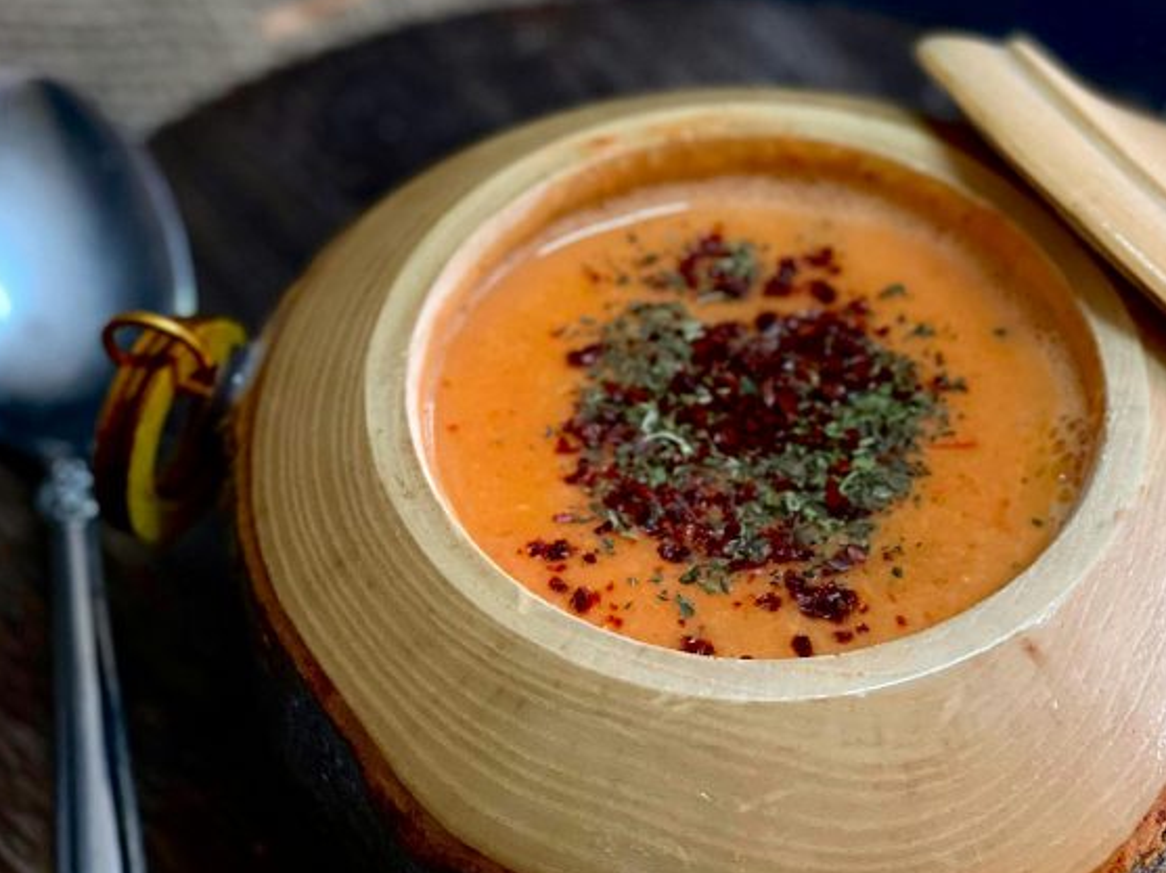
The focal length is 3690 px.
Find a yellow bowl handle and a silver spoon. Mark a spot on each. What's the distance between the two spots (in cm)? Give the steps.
Yellow bowl handle: pixel (162, 419), depth ≈ 51.1 cm
Silver spoon: pixel (38, 392), depth ≈ 56.7 cm
Difference in the image plane ≈ 2.7 cm
Depth difference = 56.7 - 51.1 = 5.6 cm
Total distance = sqrt(difference in the image plane^2 + depth difference^2) = sqrt(2.7^2 + 5.6^2) = 6.2 cm
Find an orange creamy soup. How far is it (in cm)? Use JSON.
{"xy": [760, 407], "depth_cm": 50.0}
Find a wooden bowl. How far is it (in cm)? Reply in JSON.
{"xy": [742, 758], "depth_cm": 45.4}
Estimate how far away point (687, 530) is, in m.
0.482
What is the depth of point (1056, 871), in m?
0.463
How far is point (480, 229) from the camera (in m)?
0.513
